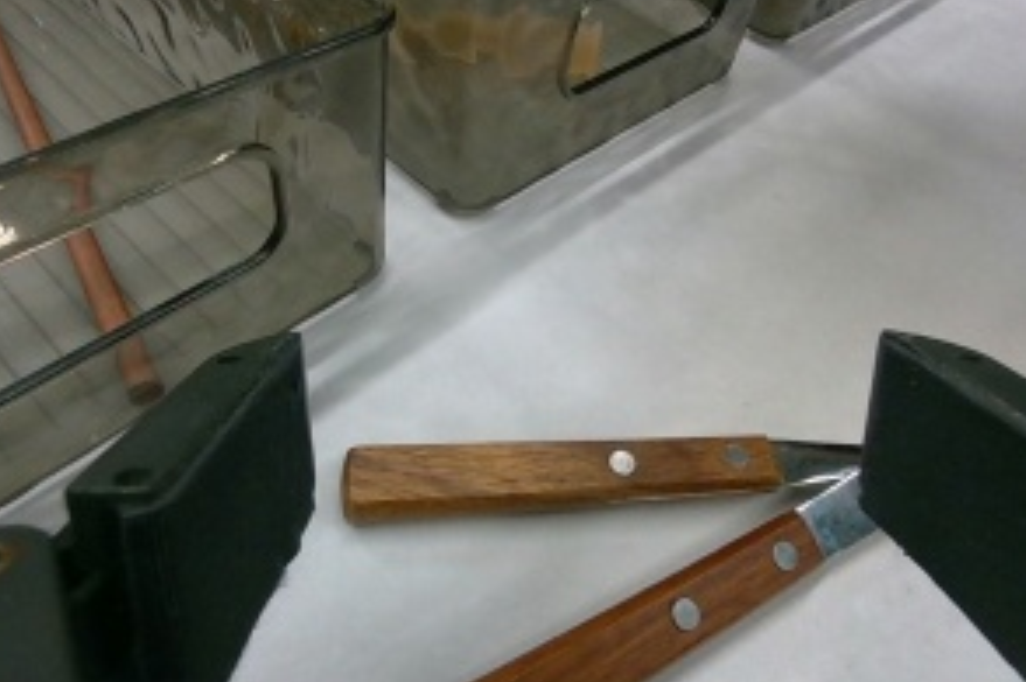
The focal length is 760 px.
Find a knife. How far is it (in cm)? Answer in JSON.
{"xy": [569, 473], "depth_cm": 16.8}
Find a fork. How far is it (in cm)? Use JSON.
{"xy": [663, 620], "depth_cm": 15.0}
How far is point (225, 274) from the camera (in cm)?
16.4
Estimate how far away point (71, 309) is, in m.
0.19
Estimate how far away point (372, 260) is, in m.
0.20
